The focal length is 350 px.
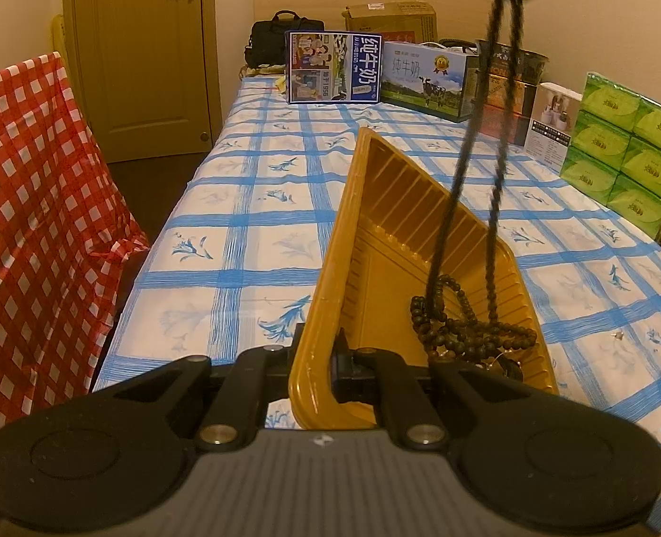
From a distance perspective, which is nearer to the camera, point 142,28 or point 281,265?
point 281,265

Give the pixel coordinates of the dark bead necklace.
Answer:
(498,146)

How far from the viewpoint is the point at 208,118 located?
1.723 m

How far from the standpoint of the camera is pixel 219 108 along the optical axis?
66.75 inches

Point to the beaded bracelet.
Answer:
[502,335]

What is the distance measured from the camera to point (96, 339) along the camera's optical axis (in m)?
0.638

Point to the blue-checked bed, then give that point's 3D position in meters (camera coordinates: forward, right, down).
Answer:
(247,212), at (0.451, -0.109, -0.073)

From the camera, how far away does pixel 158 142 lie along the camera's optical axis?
1.760 meters

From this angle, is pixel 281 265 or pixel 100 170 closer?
pixel 281 265

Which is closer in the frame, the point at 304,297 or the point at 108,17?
the point at 304,297

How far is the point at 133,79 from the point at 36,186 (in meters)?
1.483

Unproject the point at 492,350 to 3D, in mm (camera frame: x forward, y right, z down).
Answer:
(236, 119, 62)

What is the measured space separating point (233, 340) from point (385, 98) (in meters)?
0.944

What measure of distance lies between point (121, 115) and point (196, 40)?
0.617 m

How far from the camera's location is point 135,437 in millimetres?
51

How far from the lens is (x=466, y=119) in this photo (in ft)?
2.990

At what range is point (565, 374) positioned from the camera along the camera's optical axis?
26.5 cm

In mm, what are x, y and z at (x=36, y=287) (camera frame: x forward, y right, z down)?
(441, -493, 41)

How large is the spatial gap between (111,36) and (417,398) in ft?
7.047

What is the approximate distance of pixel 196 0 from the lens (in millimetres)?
1307

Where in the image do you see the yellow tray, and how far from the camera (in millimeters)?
[379,212], 315 millimeters
